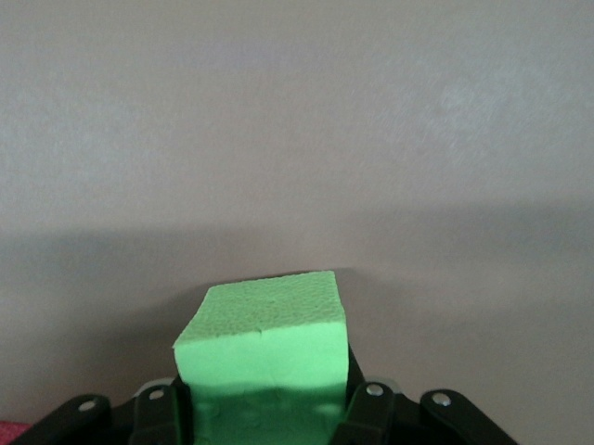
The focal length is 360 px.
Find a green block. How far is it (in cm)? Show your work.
Position in the image: (263, 348)
Opposite edges: (180, 375), (347, 354)
Size in pixels = sqrt((347 - 180)**2 + (375 - 354)**2) = 168 px
Physical size ~ 5.8 cm
Depth = focal length * physical size / size in pixels = 360 * 5.8 / 168 = 12.4 cm
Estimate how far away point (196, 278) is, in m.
0.191
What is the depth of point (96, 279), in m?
0.191
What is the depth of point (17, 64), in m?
0.177
